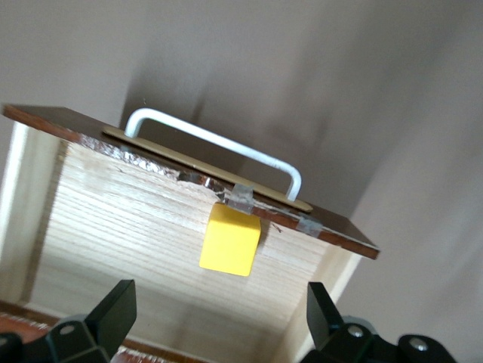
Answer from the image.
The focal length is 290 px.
In image space, the end effector points at the handle at column 139, row 115 after moving up.
The side of the gripper that the handle at column 139, row 115 is on is the left.
The forward offset of the yellow block at column 232, row 236 from the gripper's fingertips along the gripper's axis is 102 mm.
